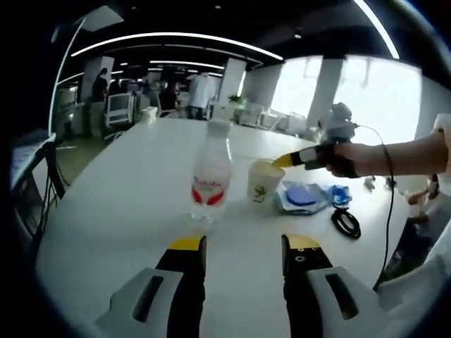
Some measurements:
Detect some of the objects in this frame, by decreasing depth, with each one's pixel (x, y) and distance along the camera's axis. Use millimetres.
green potted plant: [236, 102], 3287 mm
white chair: [251, 115], 3217 mm
white chair: [269, 118], 3126 mm
white chair: [297, 122], 2255 mm
white chair: [153, 96], 2041 mm
white paper cup: [149, 113], 703 mm
blue wipes packet: [292, 197], 368 mm
white paper cup: [264, 178], 266 mm
clear plastic bottle: [213, 164], 180 mm

